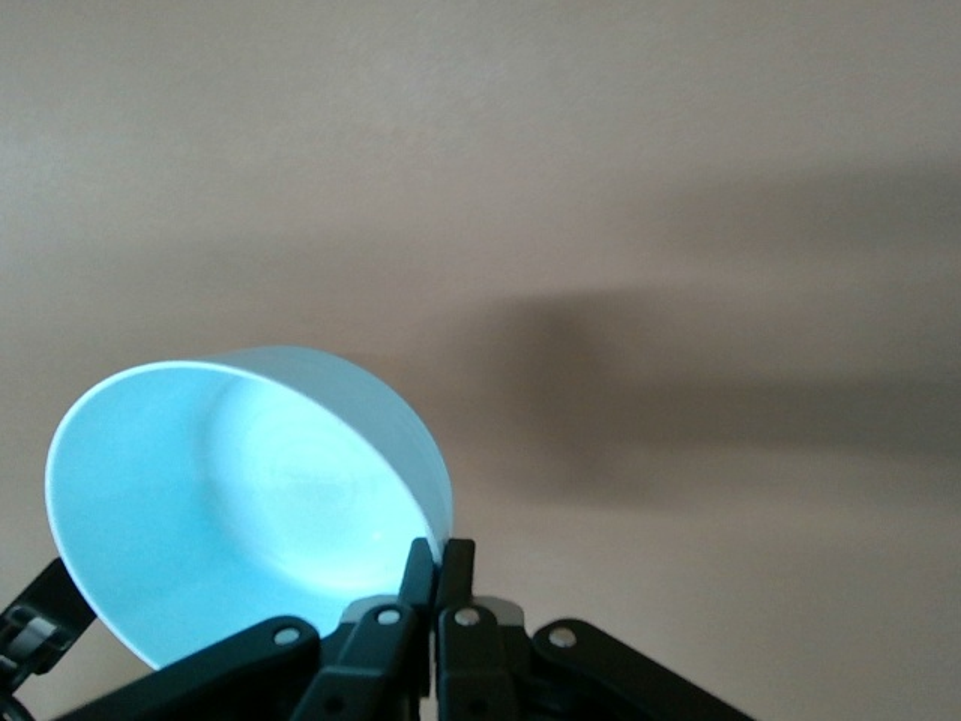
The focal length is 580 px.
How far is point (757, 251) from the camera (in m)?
0.25
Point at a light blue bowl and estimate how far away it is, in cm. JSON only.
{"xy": [237, 488], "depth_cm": 19.7}
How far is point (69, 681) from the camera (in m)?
0.55
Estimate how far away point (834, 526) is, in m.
0.29
